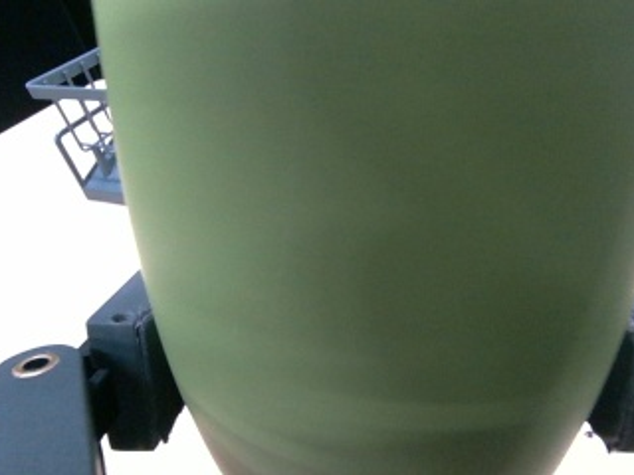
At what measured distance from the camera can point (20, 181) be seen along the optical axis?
1.427ft

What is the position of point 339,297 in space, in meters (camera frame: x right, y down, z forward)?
(0.003, 0.007, 0.047)

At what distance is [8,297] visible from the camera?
308 millimetres

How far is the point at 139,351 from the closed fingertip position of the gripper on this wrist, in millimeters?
59

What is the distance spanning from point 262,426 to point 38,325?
283mm

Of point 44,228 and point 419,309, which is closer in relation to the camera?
point 419,309

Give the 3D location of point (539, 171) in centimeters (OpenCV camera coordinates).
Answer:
(2.2, -0.6, 4.1)

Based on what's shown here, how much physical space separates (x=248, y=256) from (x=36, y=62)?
1382mm

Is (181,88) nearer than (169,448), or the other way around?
(181,88)

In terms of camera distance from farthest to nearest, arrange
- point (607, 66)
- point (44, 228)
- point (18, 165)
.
point (18, 165), point (44, 228), point (607, 66)

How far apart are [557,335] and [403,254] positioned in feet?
0.076

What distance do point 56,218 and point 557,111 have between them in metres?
0.416

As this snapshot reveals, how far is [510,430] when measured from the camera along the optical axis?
0.184 feet

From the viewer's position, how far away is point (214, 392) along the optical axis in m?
0.062

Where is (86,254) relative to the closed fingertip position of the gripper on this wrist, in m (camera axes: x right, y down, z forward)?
(-0.188, 0.006, 0.220)

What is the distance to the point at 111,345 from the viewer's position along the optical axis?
0.235 ft

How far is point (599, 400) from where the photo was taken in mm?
74

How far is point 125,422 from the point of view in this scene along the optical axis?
0.077m

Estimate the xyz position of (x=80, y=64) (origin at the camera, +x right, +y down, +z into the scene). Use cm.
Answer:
(-19.6, -14.4, 36.1)

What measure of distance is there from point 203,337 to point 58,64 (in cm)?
140.2

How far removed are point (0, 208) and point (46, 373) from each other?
0.420 meters

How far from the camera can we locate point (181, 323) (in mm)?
60

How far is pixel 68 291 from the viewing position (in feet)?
0.996

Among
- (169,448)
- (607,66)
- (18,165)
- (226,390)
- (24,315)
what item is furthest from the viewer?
(18,165)

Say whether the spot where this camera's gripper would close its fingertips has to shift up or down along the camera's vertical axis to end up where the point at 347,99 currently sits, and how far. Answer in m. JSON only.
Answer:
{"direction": "up", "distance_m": 0.019}

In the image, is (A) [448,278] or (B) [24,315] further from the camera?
(B) [24,315]

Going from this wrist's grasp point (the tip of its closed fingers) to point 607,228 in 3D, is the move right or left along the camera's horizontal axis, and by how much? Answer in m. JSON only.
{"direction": "right", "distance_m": 0.019}
